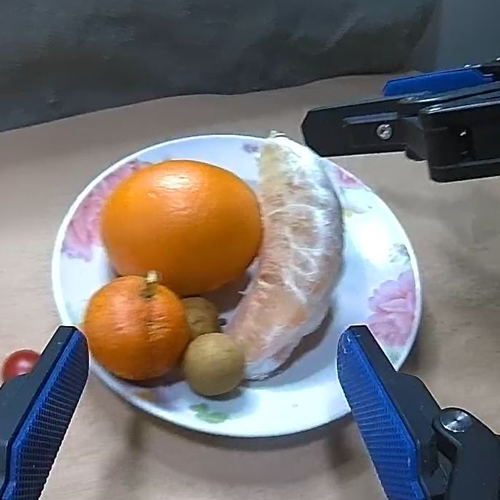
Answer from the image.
the small brown round fruit at column 211, row 364, width
0.9 in
Which is closest to the camera between the smaller tomato at column 10, row 364 and the floral plate at column 376, row 292?
the smaller tomato
